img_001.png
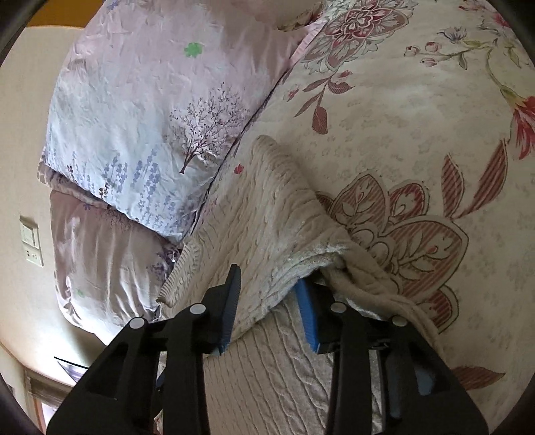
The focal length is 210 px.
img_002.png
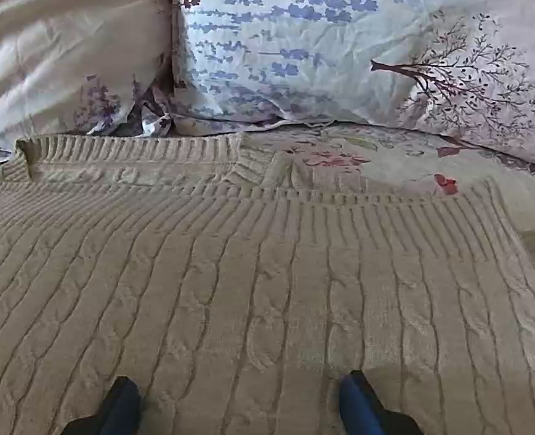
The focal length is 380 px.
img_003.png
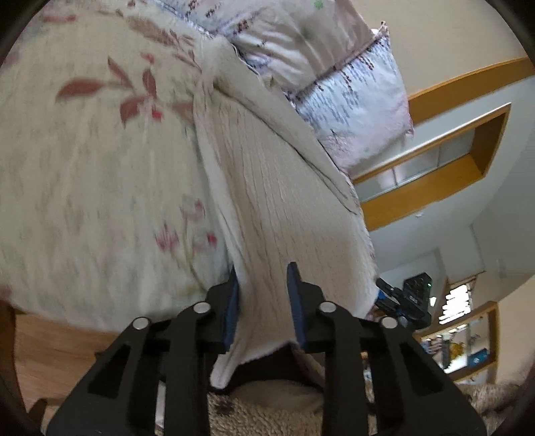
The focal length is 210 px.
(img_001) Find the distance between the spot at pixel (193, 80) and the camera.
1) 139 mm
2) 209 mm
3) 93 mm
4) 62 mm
2
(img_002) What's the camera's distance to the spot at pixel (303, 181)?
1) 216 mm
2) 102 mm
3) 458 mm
1
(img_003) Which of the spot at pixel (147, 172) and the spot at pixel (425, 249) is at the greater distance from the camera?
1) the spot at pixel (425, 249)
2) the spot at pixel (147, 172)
1
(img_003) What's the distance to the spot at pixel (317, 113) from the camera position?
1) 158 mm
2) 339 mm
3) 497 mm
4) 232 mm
3
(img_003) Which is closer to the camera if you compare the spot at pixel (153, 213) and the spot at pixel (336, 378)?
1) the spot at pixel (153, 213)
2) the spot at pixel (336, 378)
2
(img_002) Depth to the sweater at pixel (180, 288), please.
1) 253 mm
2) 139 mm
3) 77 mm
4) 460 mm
2
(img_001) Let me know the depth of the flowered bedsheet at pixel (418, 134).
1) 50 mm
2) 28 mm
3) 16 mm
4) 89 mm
4
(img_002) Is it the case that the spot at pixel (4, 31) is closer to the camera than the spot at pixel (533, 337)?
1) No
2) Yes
1
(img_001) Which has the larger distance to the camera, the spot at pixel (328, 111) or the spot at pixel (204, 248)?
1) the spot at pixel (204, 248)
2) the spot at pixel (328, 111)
1
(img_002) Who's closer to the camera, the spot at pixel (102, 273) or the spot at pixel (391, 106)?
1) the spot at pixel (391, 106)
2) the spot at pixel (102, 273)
2
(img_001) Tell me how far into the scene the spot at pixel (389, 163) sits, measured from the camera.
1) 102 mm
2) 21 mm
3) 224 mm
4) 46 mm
1
